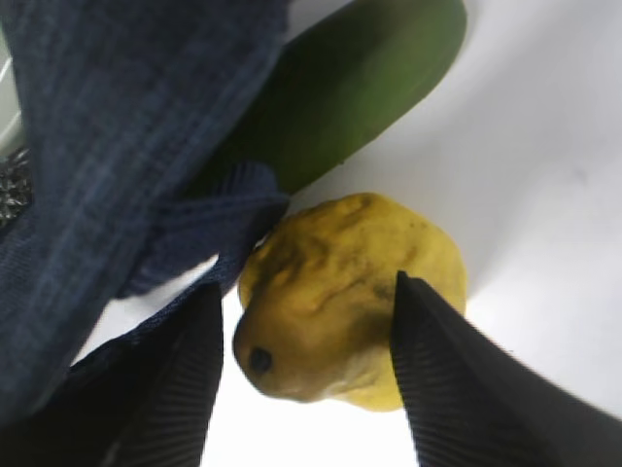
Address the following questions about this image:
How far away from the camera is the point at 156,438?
72mm

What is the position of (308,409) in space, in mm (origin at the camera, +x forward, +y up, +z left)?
(201, -81, 2)

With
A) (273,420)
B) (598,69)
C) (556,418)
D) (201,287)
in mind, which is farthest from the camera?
(273,420)

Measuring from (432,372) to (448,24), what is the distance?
0.105 m

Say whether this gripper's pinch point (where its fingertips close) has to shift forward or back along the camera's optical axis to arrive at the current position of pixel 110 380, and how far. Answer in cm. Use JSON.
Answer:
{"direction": "back", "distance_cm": 4.5}

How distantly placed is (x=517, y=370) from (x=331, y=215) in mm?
70

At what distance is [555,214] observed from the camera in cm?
17.3

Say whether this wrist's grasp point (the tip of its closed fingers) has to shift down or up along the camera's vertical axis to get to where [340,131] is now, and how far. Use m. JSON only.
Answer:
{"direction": "up", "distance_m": 0.051}

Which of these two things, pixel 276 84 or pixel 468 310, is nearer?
pixel 276 84

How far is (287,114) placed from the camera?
139 mm

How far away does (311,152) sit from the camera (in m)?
0.146

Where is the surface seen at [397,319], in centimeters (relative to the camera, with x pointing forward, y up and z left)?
(11.7, -2.5, -2.0)

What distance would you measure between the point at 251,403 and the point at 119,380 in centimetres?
14.0

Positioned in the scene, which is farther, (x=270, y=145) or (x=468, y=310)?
(x=468, y=310)

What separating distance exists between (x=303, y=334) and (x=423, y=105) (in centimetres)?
10.0

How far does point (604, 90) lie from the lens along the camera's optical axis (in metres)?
0.164

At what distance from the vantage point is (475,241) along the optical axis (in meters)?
0.178

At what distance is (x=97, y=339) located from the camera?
0.211 meters

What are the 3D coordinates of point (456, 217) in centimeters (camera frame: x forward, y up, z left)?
(17.8, -0.1, -5.3)

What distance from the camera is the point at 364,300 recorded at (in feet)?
0.400

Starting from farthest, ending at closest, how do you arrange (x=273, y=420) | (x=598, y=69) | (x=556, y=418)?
(x=273, y=420), (x=598, y=69), (x=556, y=418)

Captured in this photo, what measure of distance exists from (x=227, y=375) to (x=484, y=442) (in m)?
0.154

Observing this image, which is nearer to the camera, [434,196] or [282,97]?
[282,97]

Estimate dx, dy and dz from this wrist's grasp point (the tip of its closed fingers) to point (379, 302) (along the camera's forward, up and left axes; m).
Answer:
(0.003, 0.003, -0.018)

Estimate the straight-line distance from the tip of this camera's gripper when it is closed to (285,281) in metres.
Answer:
0.010

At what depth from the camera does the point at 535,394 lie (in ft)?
0.236
